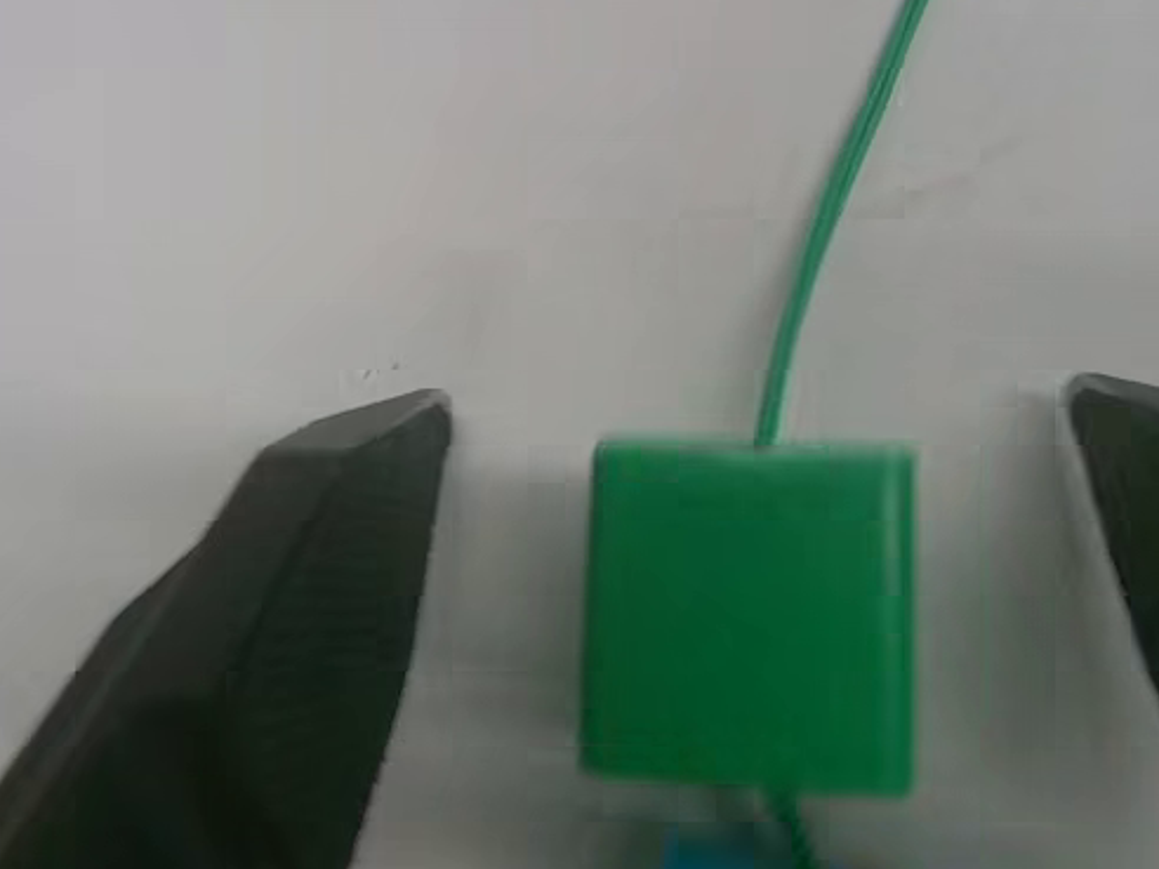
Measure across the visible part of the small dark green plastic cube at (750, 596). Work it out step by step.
True size ≈ 2.8 cm
Edge pixels: (745, 786), (755, 449)
Size in pixels = √((755 − 745)² + (786 − 449)²) = 337 px
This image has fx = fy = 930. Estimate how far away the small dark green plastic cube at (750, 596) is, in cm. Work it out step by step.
Distance from the camera = focal length × true size / size in pixels = 930 × 2.8 / 337 = 7.7 cm
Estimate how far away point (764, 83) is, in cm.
12.7
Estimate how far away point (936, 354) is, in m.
0.11
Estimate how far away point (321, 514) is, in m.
0.07
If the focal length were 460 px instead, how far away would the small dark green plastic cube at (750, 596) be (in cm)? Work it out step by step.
Distance from the camera = focal length × true size / size in pixels = 460 × 2.8 / 337 = 3.8 cm
